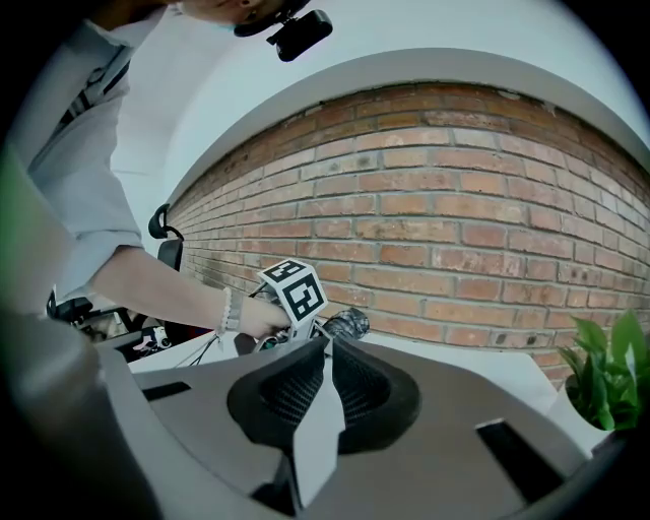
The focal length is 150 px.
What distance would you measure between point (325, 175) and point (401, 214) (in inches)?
9.73

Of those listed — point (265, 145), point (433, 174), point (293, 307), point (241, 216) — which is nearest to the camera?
point (293, 307)

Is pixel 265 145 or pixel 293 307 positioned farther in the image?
pixel 265 145

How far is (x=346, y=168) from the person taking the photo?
1.269 ft

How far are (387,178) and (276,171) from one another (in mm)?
406

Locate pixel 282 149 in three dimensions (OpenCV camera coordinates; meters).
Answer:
(-0.163, -0.422, 0.498)

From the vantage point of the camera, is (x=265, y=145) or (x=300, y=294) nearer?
(x=300, y=294)

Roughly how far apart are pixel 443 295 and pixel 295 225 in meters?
0.455

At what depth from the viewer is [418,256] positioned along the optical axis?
318 mm

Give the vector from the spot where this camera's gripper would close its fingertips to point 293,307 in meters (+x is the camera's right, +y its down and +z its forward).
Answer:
(-0.035, 0.007, 0.083)

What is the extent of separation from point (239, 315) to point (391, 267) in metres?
0.325

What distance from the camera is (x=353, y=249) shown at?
0.394 m

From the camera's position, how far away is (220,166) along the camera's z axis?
29.54 inches

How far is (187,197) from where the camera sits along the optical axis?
3.770ft

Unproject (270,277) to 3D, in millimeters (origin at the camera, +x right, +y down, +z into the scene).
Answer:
(-73, 23, 195)

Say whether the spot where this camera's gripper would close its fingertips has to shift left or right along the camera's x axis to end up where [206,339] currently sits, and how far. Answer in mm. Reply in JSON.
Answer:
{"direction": "left", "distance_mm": 311}

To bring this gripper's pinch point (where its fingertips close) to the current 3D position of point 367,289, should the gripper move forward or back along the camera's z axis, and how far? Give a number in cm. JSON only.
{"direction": "forward", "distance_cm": 27.7}

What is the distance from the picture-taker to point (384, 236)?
1.162 feet

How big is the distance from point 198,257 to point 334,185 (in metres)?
1.210

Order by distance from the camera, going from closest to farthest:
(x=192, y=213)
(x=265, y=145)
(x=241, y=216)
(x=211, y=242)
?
(x=265, y=145)
(x=241, y=216)
(x=211, y=242)
(x=192, y=213)

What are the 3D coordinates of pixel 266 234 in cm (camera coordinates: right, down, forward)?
(-22.7, -10.2, 56.1)

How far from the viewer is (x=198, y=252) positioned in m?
1.009

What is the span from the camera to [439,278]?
298 mm

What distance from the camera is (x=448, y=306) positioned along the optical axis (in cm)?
28.8

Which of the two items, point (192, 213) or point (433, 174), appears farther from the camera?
point (192, 213)

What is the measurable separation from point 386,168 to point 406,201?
10.3cm

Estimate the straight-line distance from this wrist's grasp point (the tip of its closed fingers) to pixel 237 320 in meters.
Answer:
0.136
